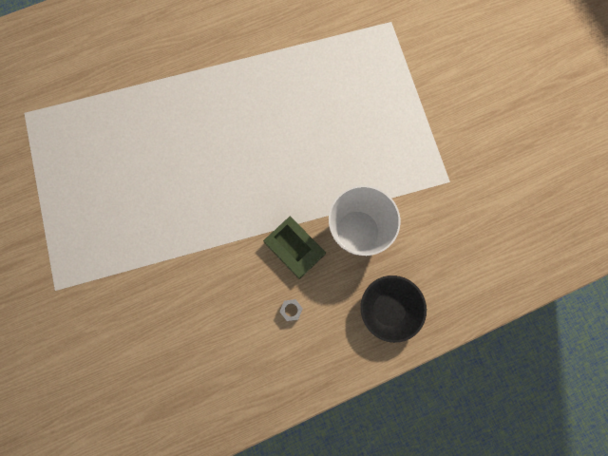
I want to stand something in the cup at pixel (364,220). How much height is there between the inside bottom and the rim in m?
0.066
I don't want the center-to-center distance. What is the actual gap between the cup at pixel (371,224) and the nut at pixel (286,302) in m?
0.088
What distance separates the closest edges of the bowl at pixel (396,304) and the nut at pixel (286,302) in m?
0.073
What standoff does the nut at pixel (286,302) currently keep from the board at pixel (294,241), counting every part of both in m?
0.027
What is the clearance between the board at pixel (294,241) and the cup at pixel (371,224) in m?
0.020
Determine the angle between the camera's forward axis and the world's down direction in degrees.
12
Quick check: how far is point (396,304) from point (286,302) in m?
0.143
